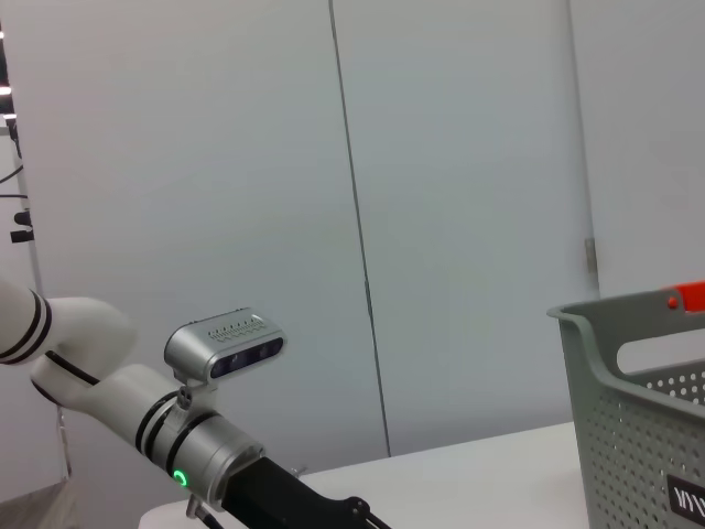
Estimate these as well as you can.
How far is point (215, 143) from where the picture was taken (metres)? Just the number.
0.855
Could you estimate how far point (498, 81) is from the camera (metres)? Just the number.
0.865
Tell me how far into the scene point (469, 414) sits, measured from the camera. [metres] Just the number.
0.898
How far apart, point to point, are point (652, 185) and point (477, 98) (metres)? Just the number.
0.240
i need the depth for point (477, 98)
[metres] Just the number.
0.865
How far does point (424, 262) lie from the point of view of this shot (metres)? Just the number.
0.880
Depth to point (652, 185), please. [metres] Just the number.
0.774
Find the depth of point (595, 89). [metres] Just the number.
0.836
